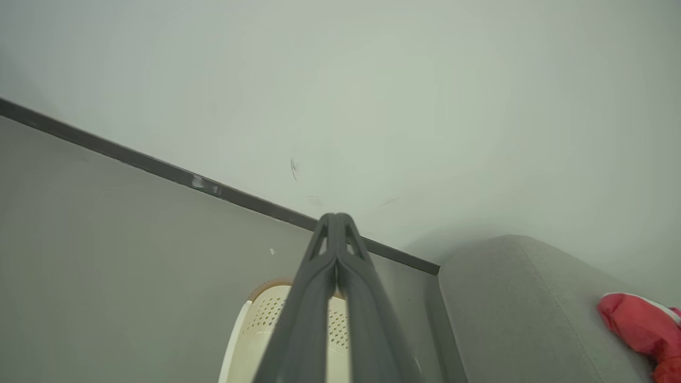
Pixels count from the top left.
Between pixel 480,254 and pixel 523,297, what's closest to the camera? Pixel 523,297.
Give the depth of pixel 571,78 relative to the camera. 44.8cm.
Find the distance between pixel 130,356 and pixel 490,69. 72.8cm.
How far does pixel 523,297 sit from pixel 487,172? 25.9cm.
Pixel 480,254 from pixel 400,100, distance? 38.7cm.
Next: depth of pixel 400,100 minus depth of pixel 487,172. -9.2cm.
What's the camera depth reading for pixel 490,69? 44.7cm.
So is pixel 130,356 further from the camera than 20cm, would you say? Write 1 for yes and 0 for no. 1
